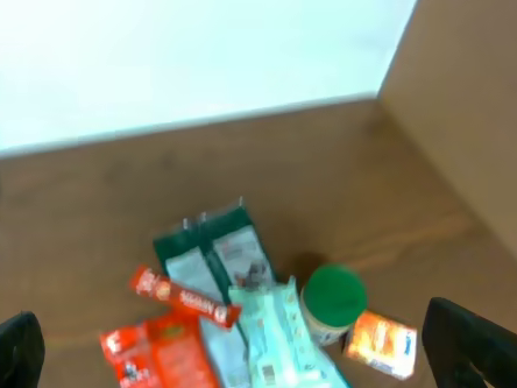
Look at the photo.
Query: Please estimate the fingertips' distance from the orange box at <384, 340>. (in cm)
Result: ~41.5 centimeters.
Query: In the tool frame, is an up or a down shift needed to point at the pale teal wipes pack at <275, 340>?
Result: Down.
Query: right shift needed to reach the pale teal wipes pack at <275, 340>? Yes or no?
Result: Yes.
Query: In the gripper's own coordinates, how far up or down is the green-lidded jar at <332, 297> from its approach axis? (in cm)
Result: Down 19.8 centimeters.
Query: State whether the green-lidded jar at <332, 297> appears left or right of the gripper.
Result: Right.
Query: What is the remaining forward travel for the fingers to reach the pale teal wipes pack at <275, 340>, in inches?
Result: ~9.7 inches.
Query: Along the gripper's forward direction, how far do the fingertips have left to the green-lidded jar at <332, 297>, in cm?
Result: ~26.2 centimeters.
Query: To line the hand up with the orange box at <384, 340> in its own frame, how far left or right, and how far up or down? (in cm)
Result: Right 18.7 centimeters; down 26.2 centimeters.
